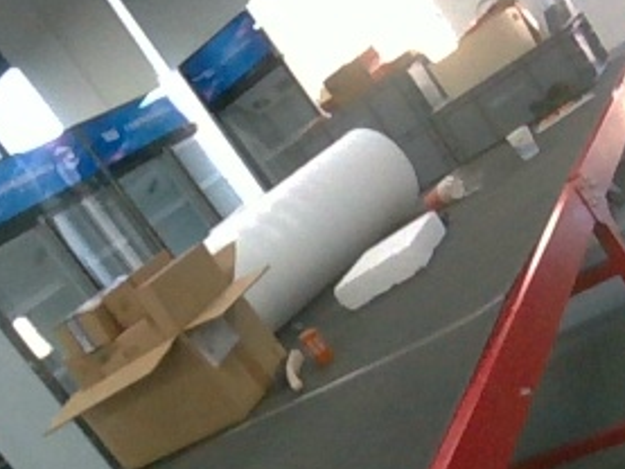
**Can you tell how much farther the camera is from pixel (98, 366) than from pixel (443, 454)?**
approximately 3.2 feet

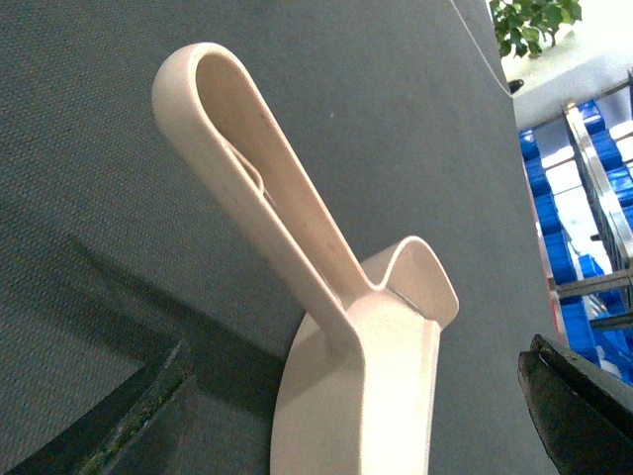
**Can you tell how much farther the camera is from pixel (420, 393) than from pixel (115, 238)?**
approximately 0.4 feet

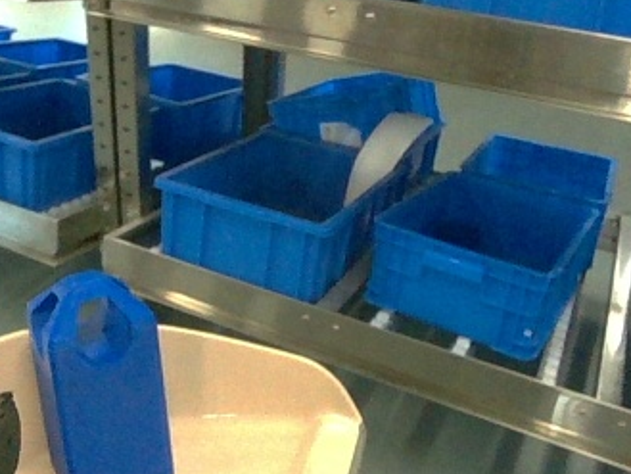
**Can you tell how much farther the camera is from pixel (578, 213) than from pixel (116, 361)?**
approximately 4.3 feet

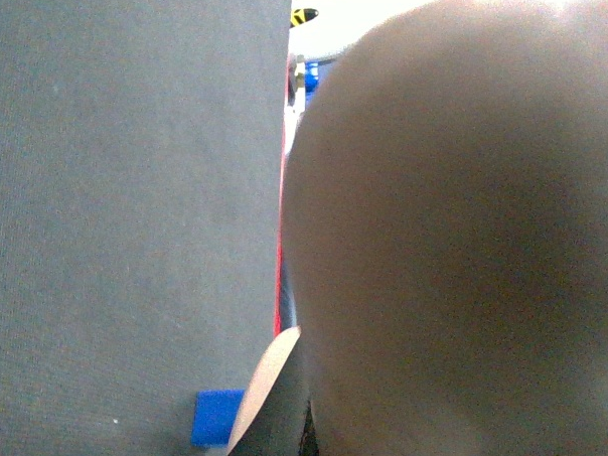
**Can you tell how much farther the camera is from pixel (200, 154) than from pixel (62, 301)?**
approximately 0.7 feet

